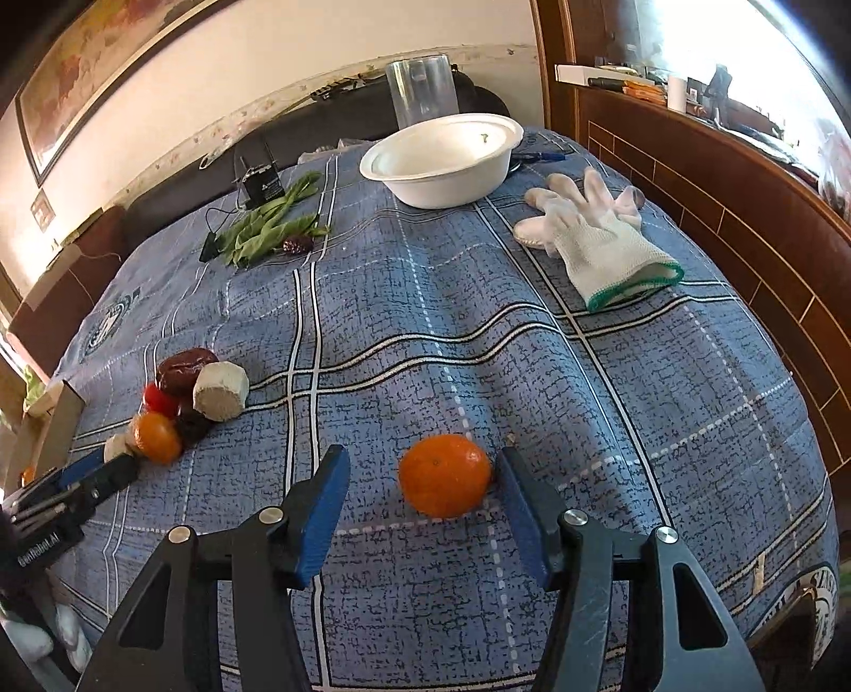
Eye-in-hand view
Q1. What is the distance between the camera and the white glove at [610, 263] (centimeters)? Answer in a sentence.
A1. The distance from the camera to the white glove at [610, 263] is 15.6cm.

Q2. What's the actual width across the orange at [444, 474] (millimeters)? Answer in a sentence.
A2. The width across the orange at [444, 474] works out to 32mm.

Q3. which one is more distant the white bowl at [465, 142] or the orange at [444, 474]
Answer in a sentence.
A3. Between the orange at [444, 474] and the white bowl at [465, 142], the one that lies farther from the camera is the white bowl.

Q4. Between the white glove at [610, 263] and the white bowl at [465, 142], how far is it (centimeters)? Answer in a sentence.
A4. The direct distance between the white bowl at [465, 142] and the white glove at [610, 263] works out to 21.7cm.

